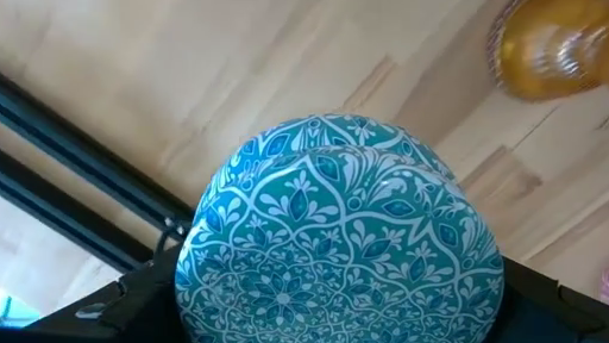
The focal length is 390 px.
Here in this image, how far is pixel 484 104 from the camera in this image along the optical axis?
254 mm

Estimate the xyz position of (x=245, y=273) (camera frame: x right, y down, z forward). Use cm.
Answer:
(-1.0, 1.8, 6.5)

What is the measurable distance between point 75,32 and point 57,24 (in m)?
0.01

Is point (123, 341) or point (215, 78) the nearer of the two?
point (123, 341)

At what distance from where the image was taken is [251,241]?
0.06m

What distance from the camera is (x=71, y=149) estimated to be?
0.26 metres

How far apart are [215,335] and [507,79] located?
0.754 feet

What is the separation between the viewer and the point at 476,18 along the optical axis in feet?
0.77

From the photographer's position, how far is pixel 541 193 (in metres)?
0.28

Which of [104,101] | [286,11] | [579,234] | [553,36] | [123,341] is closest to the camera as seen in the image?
[123,341]

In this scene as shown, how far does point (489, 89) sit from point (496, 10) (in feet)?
0.15

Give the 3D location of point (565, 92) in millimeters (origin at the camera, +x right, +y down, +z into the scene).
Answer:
(144, -43, 219)

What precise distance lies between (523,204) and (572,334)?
24.7 cm

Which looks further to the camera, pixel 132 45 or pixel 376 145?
pixel 132 45

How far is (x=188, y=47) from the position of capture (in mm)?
246

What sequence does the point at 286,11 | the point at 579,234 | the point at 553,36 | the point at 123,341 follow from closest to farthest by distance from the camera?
the point at 123,341, the point at 553,36, the point at 286,11, the point at 579,234

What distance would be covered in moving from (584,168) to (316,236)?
0.28 m

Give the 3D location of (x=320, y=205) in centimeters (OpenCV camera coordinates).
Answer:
(0.2, 0.5, 6.1)

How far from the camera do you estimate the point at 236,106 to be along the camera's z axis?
0.26 m

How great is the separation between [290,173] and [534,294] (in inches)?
1.99

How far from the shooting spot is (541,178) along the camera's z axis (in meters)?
0.27

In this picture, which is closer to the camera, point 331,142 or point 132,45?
point 331,142

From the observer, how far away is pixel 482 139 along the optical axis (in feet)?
0.86
